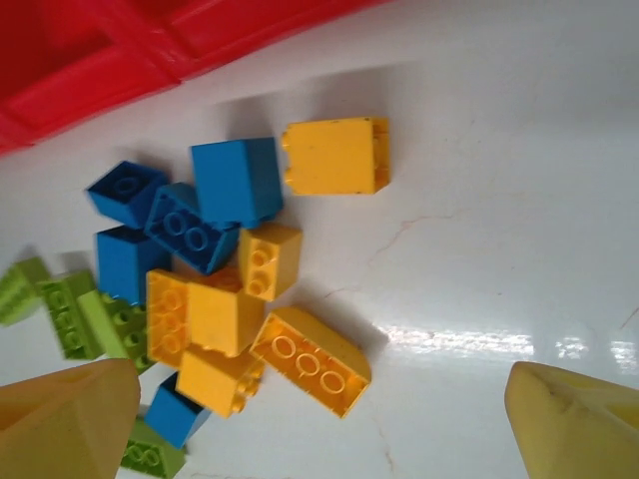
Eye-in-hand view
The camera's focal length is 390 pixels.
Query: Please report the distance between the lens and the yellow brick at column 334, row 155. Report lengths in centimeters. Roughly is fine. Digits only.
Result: 17
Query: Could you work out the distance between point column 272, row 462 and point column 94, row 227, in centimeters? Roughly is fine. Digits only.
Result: 21
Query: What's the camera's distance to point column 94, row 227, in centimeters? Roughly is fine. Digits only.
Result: 28
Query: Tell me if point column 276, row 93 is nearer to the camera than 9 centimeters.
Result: No.
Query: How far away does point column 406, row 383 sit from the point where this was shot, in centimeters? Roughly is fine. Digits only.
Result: 22
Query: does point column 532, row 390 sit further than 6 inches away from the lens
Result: No.
